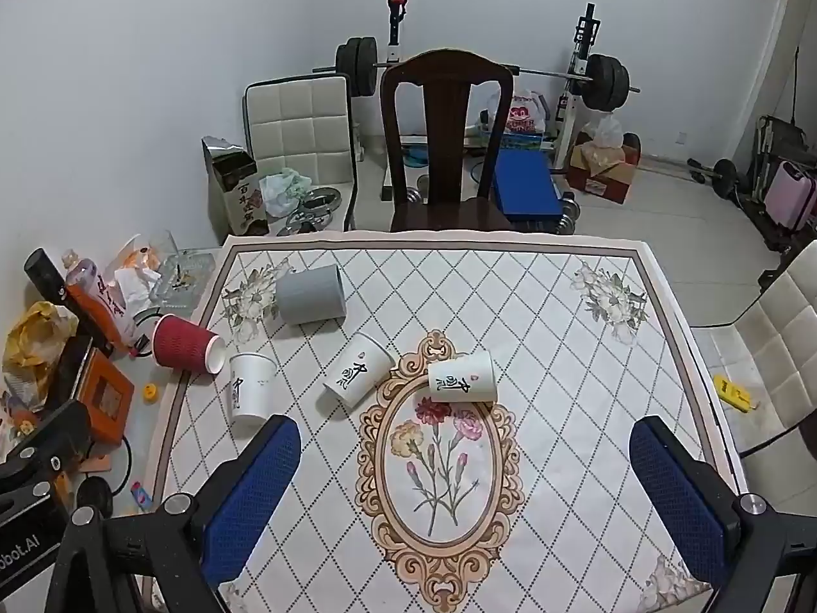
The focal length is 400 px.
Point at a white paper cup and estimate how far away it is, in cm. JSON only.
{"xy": [359, 369], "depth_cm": 51.2}
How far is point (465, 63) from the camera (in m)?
1.081
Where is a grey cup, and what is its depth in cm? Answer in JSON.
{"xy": [309, 296], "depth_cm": 57.0}
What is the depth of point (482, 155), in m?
2.250
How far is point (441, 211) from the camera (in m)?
1.401
